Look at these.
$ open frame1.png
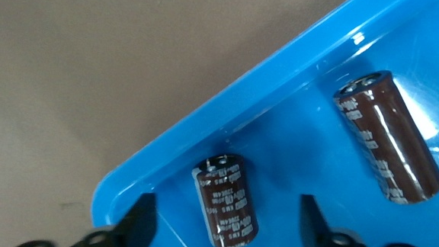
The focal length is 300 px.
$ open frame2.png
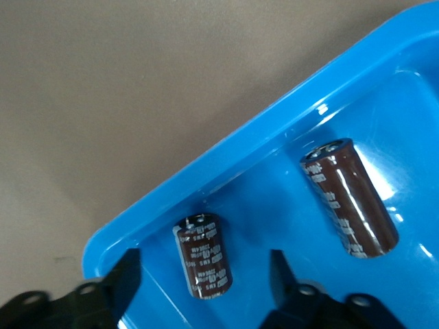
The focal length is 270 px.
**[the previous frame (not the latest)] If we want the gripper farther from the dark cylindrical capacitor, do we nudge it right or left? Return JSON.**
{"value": "left"}

